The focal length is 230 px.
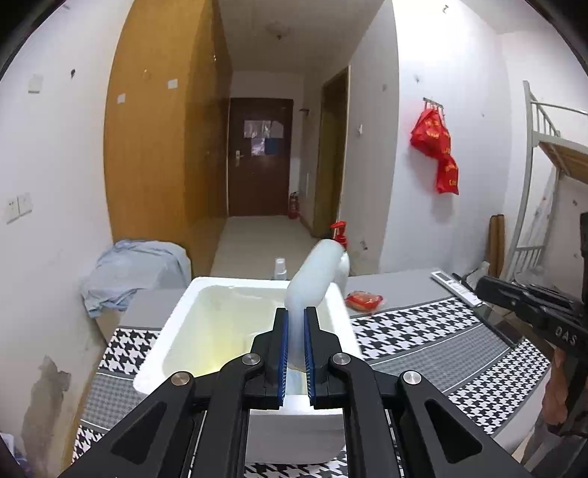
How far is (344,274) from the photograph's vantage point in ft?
1.30

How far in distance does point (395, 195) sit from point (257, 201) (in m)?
2.84

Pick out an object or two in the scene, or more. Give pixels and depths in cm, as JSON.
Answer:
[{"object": "white foam tube", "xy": [315, 272], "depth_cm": 14.4}, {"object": "white foam box", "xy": [174, 331], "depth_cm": 17.9}]

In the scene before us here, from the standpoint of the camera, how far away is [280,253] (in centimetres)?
255.4

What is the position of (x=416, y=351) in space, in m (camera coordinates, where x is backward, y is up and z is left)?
(-0.352, -0.208, -0.233)

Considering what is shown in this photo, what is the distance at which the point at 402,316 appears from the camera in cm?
45.2

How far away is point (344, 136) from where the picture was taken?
2069mm

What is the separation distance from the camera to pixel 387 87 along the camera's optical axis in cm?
125.0

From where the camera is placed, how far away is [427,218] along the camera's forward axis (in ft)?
4.88

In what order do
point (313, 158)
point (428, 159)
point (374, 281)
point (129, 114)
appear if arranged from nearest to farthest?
1. point (374, 281)
2. point (129, 114)
3. point (428, 159)
4. point (313, 158)

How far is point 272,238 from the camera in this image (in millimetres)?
3024

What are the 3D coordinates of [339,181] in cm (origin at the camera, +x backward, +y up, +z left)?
(-234.8, 60.8, -47.8)

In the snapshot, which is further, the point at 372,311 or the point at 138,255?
the point at 138,255

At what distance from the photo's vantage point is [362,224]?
70.17 inches

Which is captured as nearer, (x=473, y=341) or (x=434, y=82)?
(x=473, y=341)

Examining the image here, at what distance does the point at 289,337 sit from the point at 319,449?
0.15m

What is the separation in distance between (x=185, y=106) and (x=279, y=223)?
2622mm

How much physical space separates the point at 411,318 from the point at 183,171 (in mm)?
1308
